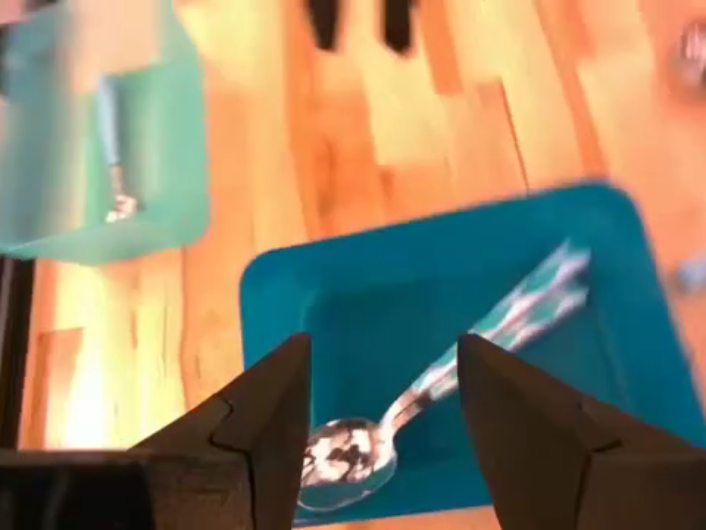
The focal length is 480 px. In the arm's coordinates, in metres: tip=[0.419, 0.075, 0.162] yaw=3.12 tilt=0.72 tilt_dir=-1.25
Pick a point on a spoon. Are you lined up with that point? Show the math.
Spoon: pixel (349, 464)
Going straight down, the gripper lands at: (441, 393)
Error right in the image ≈ -0.039 m
Error up in the image ≈ -0.031 m
Image right, in the arm's axes = (cos(yaw), sin(yaw)) = (cos(3.12), sin(3.12)) = (-1.000, 0.022)
Image up, in the arm's axes = (-sin(yaw), cos(yaw)) = (-0.022, -1.000)
Move = error right * image right + error up * image up = -0.039 * (-1.000, 0.022) + (-0.031) * (-0.022, -1.000) = (0.040, 0.030) m
Goal = tip + move = (0.419, 0.075) + (0.040, 0.030) = (0.459, 0.105) m
Length of the move = sqrt(0.040^2 + 0.030^2) = 0.050 m
Lined up (within 0.02 m)? 0.050 >= 0.02, so no
